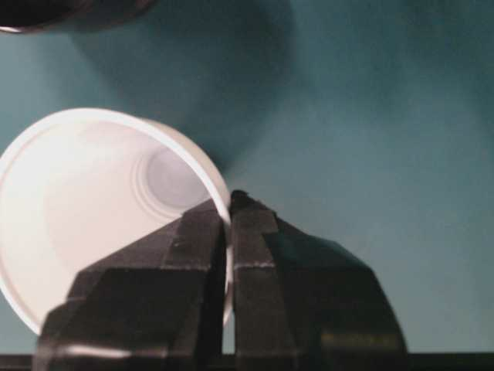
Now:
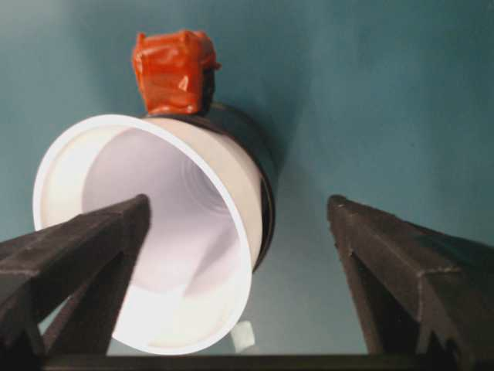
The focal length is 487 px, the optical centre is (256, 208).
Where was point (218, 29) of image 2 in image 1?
out of view
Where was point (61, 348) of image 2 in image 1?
on the gripper
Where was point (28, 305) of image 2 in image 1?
on the gripper
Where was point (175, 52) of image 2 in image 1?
out of view
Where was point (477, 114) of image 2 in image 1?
out of view
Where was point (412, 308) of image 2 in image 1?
on the gripper
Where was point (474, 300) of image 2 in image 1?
on the gripper
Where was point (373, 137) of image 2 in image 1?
out of view
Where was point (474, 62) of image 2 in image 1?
out of view
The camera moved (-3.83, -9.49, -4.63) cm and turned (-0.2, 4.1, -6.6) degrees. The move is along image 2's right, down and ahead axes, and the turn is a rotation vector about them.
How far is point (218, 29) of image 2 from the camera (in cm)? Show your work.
Match in image 1: out of view, so can't triangulate
Depth by eye ≈ 21.6 cm
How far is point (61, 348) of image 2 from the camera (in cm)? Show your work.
Match in image 1: it moves with the camera, so can't triangulate
Depth by eye ≈ 8.6 cm
